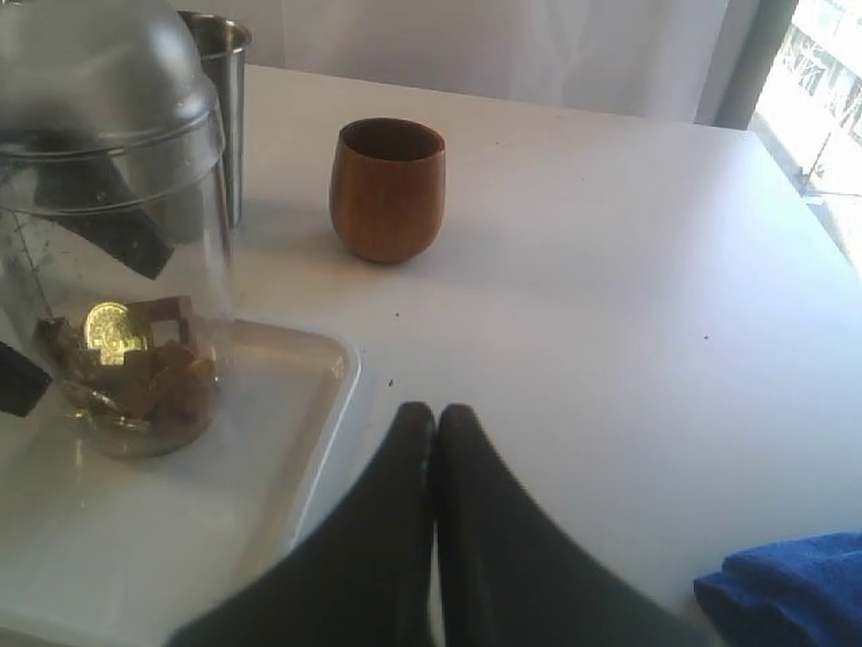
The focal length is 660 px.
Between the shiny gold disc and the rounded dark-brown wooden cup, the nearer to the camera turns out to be the shiny gold disc.
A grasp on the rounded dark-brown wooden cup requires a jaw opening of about 2.8 inches.
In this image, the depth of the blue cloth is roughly 9.4 inches.
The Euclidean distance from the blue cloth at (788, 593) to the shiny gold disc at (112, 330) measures 10.7 inches.
